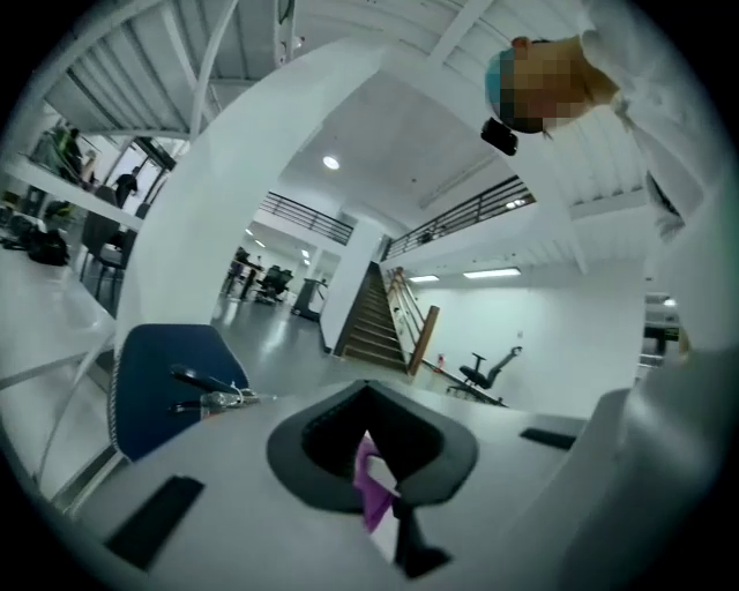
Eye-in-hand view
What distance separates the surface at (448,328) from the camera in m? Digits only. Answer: 3.76
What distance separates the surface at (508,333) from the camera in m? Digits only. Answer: 2.45
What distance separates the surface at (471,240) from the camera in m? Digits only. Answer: 2.52
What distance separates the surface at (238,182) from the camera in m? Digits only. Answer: 0.39
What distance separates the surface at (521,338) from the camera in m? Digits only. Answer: 2.21
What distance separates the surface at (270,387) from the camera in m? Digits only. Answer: 1.11
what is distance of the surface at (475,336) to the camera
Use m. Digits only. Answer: 3.04
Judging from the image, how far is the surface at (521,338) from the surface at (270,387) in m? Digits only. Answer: 3.37
